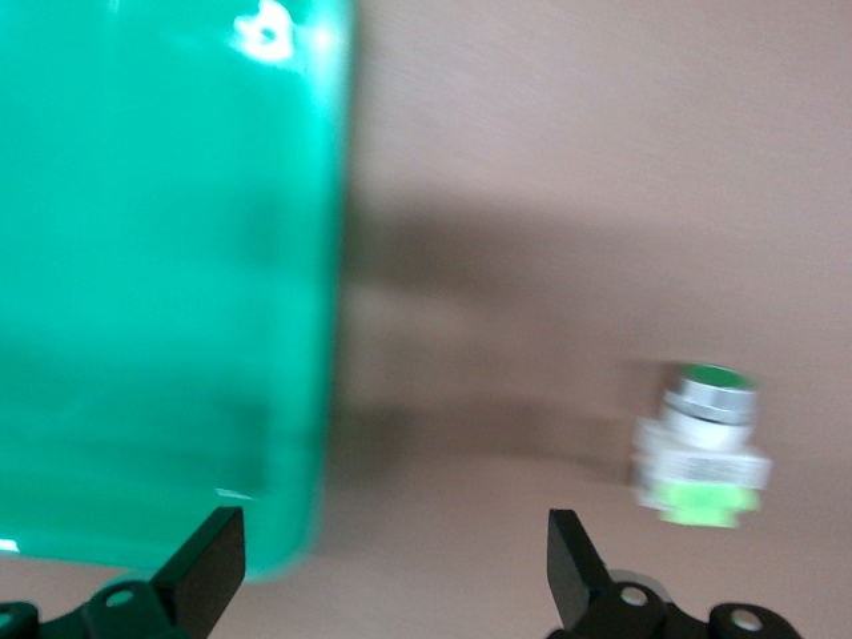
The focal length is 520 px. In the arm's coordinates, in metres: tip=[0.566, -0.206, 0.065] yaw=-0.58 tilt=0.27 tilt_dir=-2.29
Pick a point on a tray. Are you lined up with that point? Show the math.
Tray: pixel (161, 266)
Where the gripper would land: (412, 409)
Error right in the image ≈ -0.102 m
Error up in the image ≈ 0.067 m
Image right, in the arm's axes = (cos(yaw), sin(yaw)) = (cos(-0.58), sin(-0.58)) = (0.836, -0.548)
Image up, in the arm's axes = (-sin(yaw), cos(yaw)) = (0.548, 0.836)
Move = error right × image right + error up × image up = -0.102 × (0.836, -0.548) + 0.067 × (0.548, 0.836) = (-0.049, 0.112) m
Goal = tip + move = (0.566, -0.206) + (-0.049, 0.112) = (0.517, -0.094) m
Distance to move = √((-0.049)² + 0.112²) = 0.122 m
Lined up (within 0.02 m)? 0.122 ≥ 0.02, so no
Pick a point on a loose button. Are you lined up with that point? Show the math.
Loose button: pixel (704, 446)
Where the gripper would land: (412, 409)
Error right in the image ≈ 0.121 m
Error up in the image ≈ -0.006 m
Image right, in the arm's axes = (cos(yaw), sin(yaw)) = (cos(-0.58), sin(-0.58)) = (0.836, -0.548)
Image up, in the arm's axes = (-sin(yaw), cos(yaw)) = (0.548, 0.836)
Move = error right × image right + error up × image up = 0.121 × (0.836, -0.548) + (-0.006) × (0.548, 0.836) = (0.098, -0.071) m
Goal = tip + move = (0.566, -0.206) + (0.098, -0.071) = (0.664, -0.277) m
Distance to move = √(0.098² + (-0.071)²) = 0.121 m
Lined up (within 0.02 m)? 0.121 ≥ 0.02, so no
